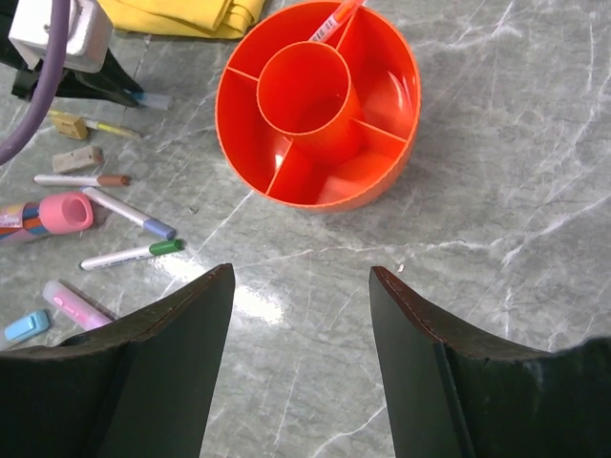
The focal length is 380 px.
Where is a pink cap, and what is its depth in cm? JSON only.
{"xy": [67, 214], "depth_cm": 38.1}
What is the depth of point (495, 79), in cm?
32.5
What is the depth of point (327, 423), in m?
0.343
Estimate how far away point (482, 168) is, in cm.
32.3
